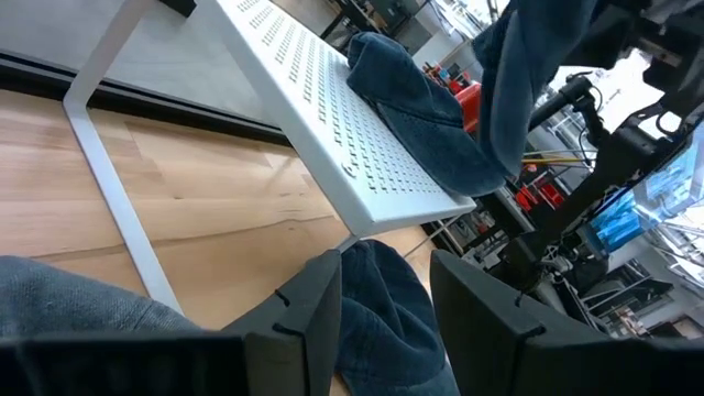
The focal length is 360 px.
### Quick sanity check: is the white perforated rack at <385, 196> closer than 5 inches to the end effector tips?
yes

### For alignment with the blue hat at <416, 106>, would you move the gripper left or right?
Right for the blue hat at <416, 106>.

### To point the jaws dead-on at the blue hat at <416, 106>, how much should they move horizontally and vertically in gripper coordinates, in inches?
Move the gripper 1.8 inches to the right and 1.0 inches up.

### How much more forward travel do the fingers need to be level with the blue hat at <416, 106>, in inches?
9.3 inches from the fingertips.

